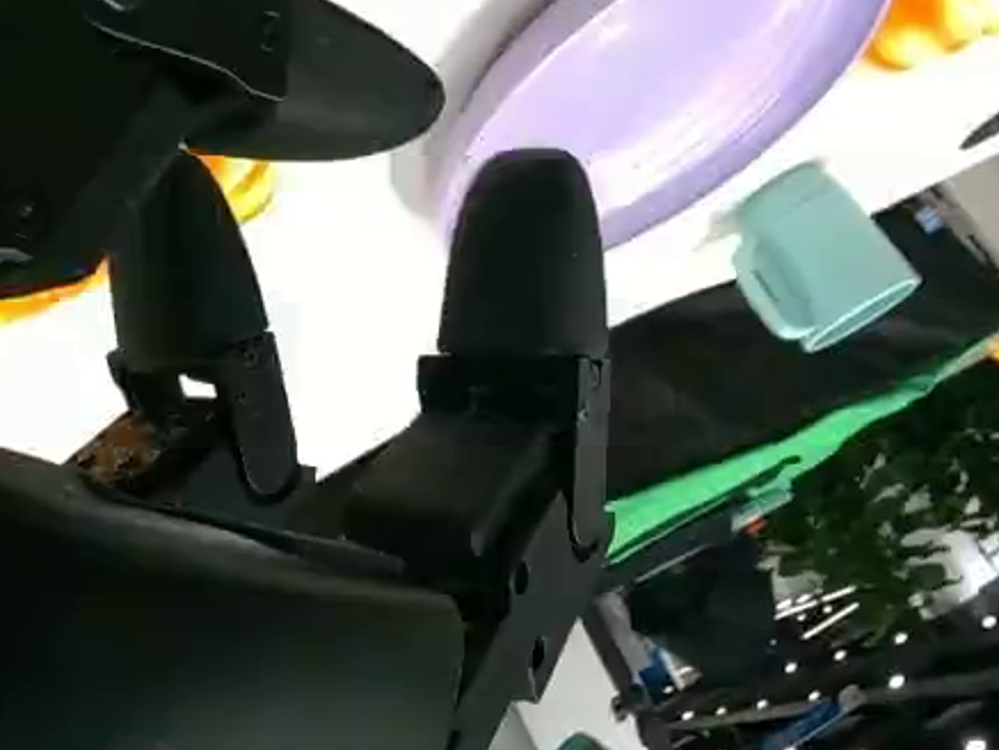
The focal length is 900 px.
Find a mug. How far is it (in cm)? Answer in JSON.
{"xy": [817, 270], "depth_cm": 52.0}
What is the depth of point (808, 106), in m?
0.388
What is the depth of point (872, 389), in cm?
104.3
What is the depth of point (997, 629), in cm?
399.9
